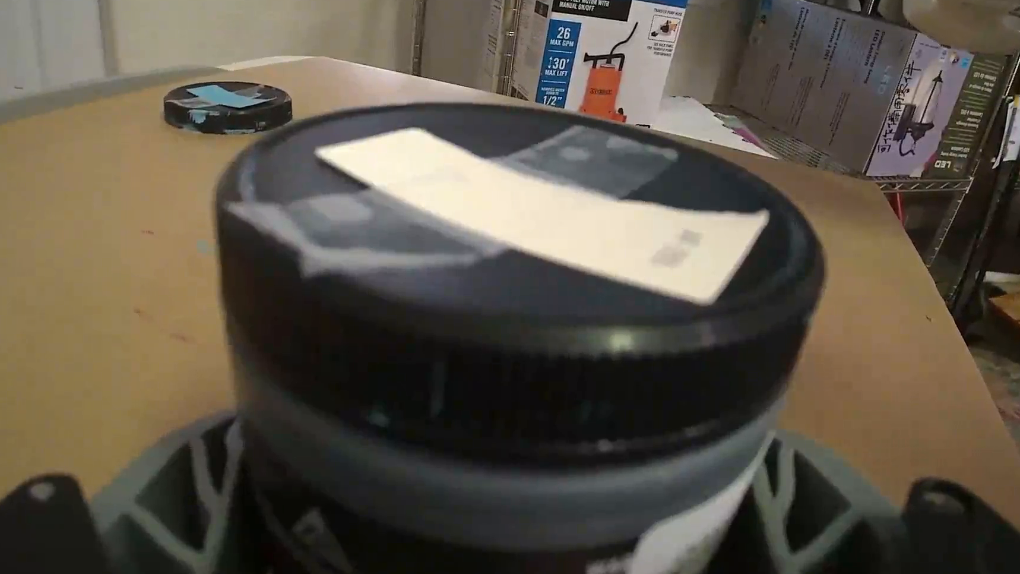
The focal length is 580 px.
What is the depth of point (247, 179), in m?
0.062
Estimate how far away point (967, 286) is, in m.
1.391
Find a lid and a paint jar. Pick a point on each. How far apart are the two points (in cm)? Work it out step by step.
Lid: pixel (434, 336), depth ~ 4.6 cm
Paint jar: pixel (503, 451), depth ~ 4.9 cm
Difference across the image ~ 1.2 cm
Depth difference = 4.9 - 4.6 = 0.3 cm
Total distance = sqrt(difference across the image**2 + depth difference**2) = sqrt(1.2**2 + 0.3**2) = 1.2 cm
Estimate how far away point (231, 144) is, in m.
0.288
